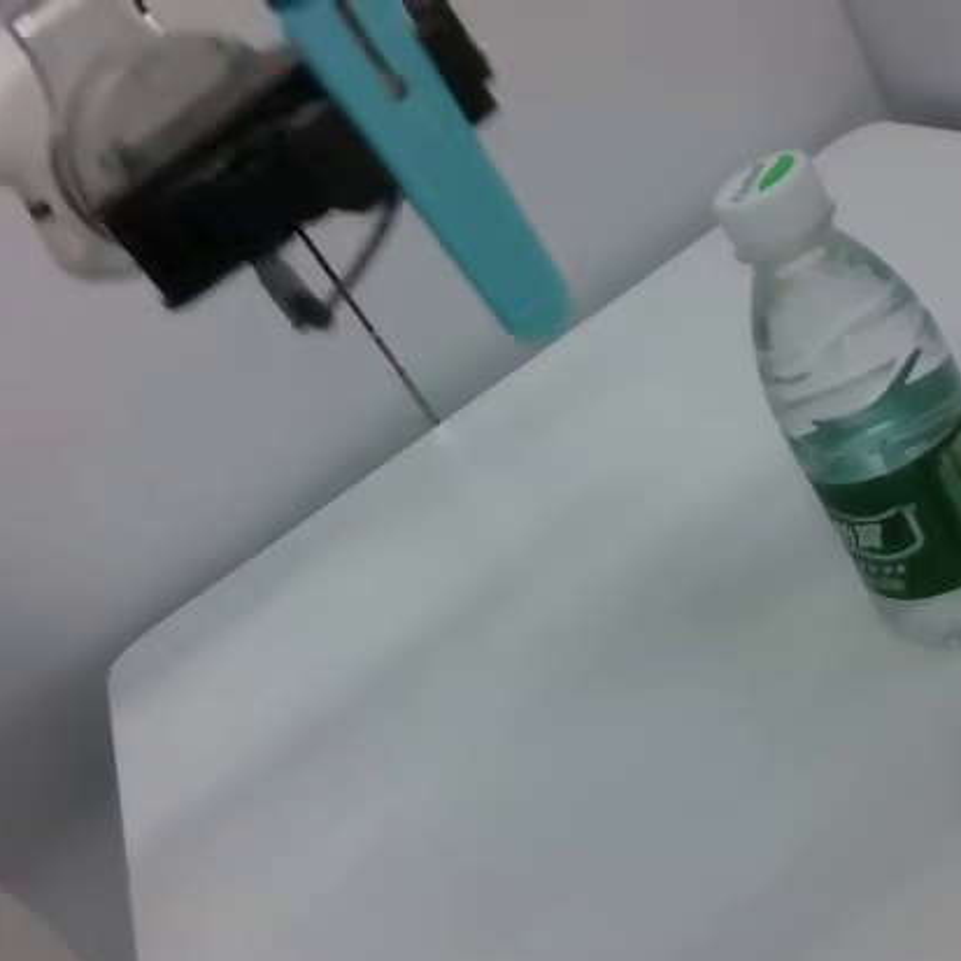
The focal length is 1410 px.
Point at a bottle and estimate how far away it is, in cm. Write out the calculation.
Pixel: (864, 394)
Opposite edges: (790, 441), (952, 360)
Size in pixels = sqrt((952 - 790)^2 + (441 - 360)^2) = 181 px
Physical size: about 5.6 cm
Distance from the camera = focal length * physical size / size in pixels = 1410 * 5.6 / 181 = 43.6 cm
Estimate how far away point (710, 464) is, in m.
0.673
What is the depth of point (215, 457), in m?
0.865
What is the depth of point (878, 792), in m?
0.456
